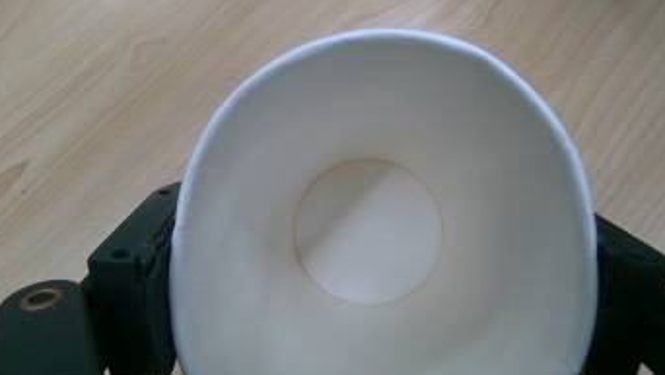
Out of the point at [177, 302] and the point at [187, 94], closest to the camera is the point at [177, 302].
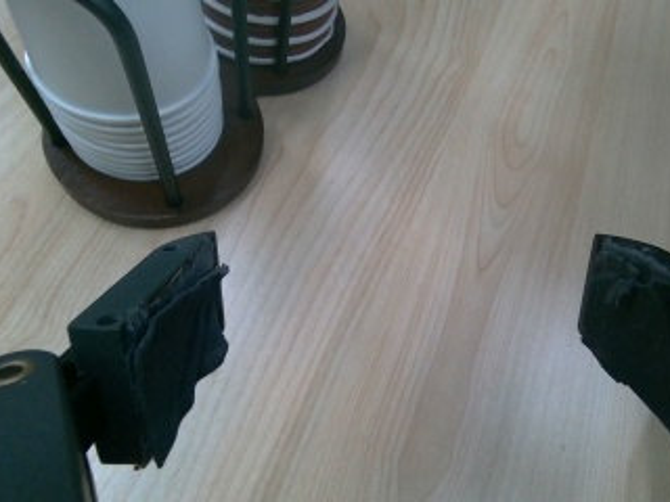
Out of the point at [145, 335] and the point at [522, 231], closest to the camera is the point at [145, 335].
